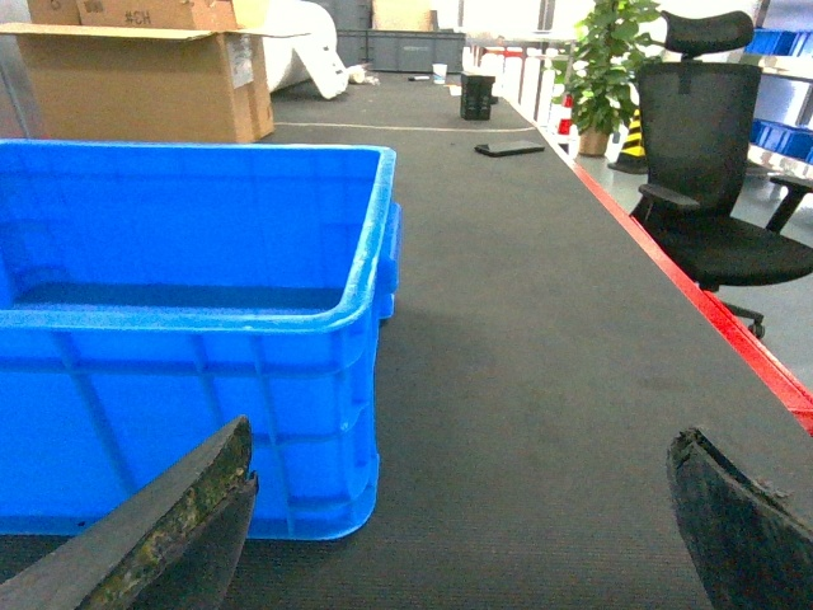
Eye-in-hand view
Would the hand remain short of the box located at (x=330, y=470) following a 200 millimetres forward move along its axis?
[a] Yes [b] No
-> [b] No
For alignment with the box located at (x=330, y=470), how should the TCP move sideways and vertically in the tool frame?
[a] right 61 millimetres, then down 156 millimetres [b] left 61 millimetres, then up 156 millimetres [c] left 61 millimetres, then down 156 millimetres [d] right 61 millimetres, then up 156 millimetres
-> [c] left 61 millimetres, then down 156 millimetres
